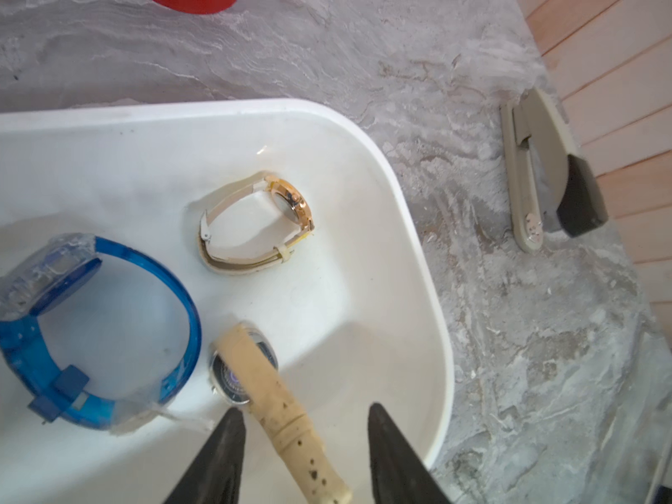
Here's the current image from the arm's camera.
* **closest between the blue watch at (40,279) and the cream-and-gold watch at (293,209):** The blue watch.
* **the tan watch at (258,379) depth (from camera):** 5.1 inches.
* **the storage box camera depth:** 6.4 inches.
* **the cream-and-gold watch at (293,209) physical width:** 1.7 inches.
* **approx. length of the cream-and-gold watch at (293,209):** 2.4 inches.
